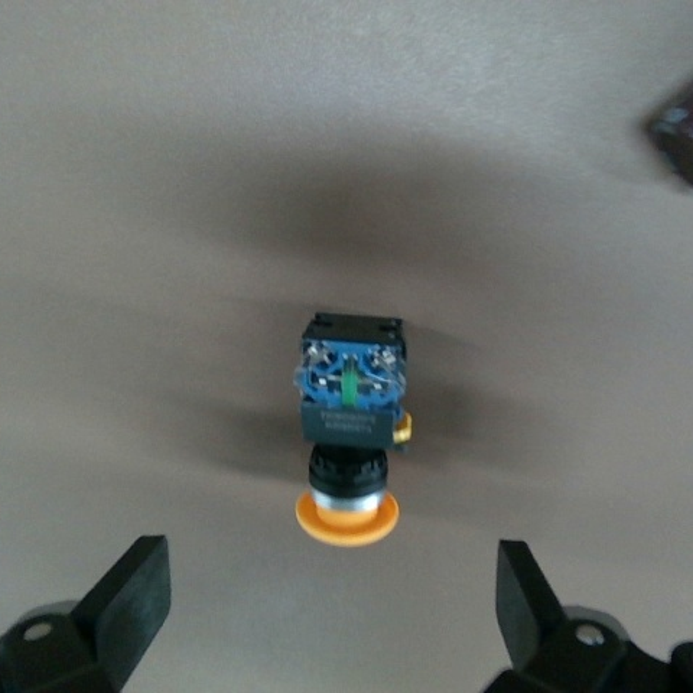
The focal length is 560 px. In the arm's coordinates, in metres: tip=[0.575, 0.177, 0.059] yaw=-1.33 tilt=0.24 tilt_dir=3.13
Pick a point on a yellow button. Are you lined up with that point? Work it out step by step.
Yellow button: pixel (348, 433)
Where the gripper would land: (349, 483)
Offset right in the picture ≈ 0.000 m
Offset up in the picture ≈ 0.020 m
Picture right, in the arm's axes = (cos(yaw), sin(yaw)) = (cos(-1.33), sin(-1.33)) = (0.238, -0.971)
Picture up, in the arm's axes = (-sin(yaw), cos(yaw)) = (0.971, 0.238)
Move = offset right · picture right + offset up · picture up = 0.000 · (0.238, -0.971) + 0.020 · (0.971, 0.238) = (0.019, 0.005) m
Target = tip + move = (0.575, 0.177) + (0.019, 0.005) = (0.594, 0.182) m
Distance to move = √(0.019² + 0.005²) = 0.01965 m
Lined up (within 0.02 m)? 0.01965 < 0.02, so yes
